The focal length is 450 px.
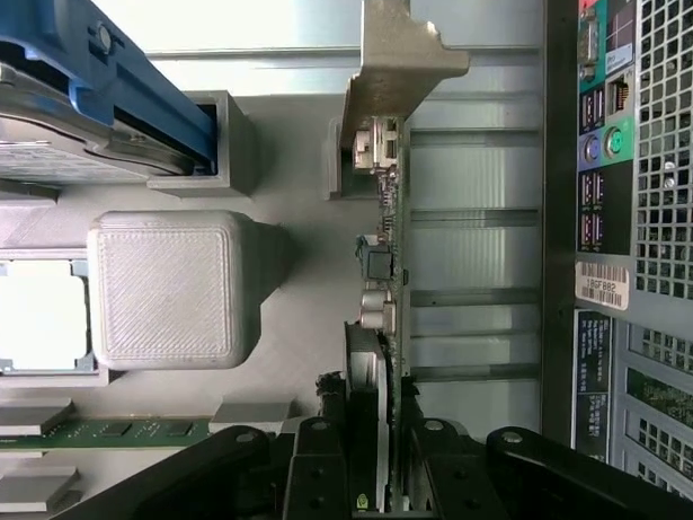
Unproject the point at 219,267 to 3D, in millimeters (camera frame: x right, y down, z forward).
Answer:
(-22, 1, 77)

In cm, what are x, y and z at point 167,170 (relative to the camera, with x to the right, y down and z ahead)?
(-6.8, -3.4, 16.7)

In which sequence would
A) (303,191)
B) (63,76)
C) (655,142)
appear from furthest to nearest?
(303,191) → (655,142) → (63,76)

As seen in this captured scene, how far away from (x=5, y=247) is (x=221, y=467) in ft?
0.63

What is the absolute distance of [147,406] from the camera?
220mm

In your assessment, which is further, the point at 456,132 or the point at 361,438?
the point at 456,132

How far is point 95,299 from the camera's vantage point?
77 mm

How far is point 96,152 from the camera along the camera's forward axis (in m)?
0.12

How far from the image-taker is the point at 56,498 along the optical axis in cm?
20.6

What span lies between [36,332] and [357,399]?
16.3 centimetres

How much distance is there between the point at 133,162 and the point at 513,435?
5.44 inches

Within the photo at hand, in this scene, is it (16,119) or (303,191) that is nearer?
(16,119)

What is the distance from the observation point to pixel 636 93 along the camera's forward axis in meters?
0.17

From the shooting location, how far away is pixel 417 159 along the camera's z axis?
221mm

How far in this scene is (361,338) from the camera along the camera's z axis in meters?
0.14

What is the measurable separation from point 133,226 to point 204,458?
0.05 metres

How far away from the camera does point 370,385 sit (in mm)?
132

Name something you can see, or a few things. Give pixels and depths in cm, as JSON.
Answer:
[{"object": "gpu", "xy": [388, 270], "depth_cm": 14.0}]
